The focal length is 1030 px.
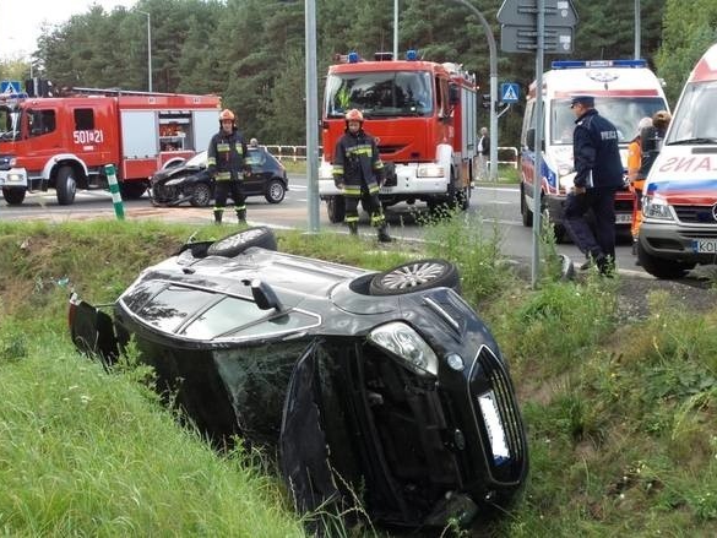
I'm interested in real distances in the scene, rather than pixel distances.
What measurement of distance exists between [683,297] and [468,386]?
146 inches

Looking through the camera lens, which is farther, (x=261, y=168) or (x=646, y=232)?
(x=261, y=168)

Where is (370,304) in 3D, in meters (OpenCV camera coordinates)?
(0.06, 0.19, 5.46)

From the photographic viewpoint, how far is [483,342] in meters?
5.39

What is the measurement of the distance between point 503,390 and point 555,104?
1003 cm

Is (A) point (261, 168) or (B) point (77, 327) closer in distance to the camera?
(B) point (77, 327)

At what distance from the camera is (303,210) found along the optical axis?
2134cm

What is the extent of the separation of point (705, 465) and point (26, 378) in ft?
12.6

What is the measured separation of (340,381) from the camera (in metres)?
5.29

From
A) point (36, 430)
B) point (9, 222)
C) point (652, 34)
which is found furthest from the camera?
point (652, 34)

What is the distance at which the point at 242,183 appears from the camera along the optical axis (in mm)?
14671

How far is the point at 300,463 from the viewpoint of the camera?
511cm

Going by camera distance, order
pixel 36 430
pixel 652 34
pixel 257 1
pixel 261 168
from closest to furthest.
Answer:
pixel 36 430 → pixel 261 168 → pixel 652 34 → pixel 257 1

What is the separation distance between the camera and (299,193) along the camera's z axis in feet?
93.5

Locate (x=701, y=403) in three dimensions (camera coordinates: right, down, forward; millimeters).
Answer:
(2087, 820, 6277)

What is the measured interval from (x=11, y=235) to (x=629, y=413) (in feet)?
31.3

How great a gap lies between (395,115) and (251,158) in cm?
801

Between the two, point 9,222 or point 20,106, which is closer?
point 9,222

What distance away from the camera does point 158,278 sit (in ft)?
23.1

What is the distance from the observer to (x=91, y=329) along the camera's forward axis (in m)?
7.21

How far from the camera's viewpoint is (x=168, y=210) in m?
20.8

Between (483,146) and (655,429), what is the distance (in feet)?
105

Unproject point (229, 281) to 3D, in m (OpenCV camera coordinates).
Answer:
(-0.79, 0.08, 6.32)
